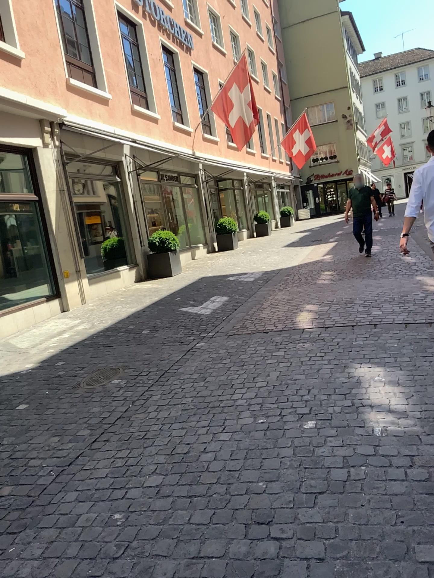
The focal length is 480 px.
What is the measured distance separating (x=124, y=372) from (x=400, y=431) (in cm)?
262

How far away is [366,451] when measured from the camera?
2.44 m

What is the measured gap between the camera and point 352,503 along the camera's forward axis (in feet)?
6.72

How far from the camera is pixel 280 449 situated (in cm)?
259

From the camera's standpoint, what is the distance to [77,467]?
280 cm

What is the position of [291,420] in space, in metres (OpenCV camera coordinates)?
(0.45, 0.80, 2.92)

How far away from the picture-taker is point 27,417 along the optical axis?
3.70 metres

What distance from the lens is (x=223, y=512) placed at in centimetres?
212

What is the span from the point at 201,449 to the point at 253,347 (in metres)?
1.96

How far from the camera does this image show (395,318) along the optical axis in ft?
16.1

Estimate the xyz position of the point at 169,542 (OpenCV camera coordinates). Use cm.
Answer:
(-20, 105, 199)

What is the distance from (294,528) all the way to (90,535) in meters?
0.90

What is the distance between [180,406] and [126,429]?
43 centimetres

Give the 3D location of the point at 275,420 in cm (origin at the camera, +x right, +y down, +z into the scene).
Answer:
(35, 81, 296)

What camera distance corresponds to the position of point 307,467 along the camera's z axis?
2367mm

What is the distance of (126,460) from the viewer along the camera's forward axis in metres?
2.77
